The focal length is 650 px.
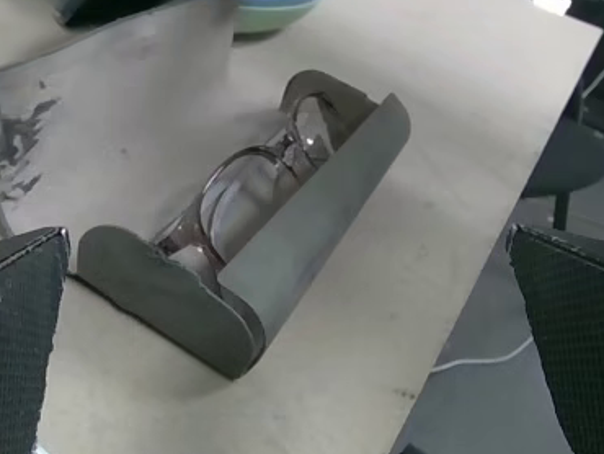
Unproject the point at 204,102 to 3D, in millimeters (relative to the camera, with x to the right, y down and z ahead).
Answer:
(-39, -51, 257)

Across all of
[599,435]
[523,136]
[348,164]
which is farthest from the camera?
[523,136]

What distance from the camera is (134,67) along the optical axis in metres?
0.210

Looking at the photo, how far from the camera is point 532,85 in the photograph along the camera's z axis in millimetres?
440

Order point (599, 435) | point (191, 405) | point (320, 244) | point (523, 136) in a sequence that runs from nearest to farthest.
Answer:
point (599, 435)
point (191, 405)
point (320, 244)
point (523, 136)

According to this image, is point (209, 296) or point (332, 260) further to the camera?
point (332, 260)

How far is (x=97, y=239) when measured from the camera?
171mm

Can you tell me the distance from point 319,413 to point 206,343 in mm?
35

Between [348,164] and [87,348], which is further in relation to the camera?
[348,164]

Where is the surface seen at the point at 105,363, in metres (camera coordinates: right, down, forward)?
(-0.050, 0.035, 0.161)

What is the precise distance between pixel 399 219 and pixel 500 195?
0.229ft

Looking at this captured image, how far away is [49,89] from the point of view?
0.179m

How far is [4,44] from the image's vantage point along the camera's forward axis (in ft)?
0.836

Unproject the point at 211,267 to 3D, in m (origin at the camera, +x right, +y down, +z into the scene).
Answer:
(-0.025, 0.011, 0.175)

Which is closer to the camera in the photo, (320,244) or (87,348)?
(87,348)

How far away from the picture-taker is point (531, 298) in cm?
10.0

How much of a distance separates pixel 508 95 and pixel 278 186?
24.6 centimetres

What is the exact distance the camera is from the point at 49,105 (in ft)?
0.592

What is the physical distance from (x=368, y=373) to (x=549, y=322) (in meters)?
0.100

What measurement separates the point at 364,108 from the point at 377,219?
0.050 meters

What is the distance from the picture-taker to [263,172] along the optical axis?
21.7cm

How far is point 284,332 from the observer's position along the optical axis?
7.48 inches

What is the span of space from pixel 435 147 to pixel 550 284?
0.230 meters
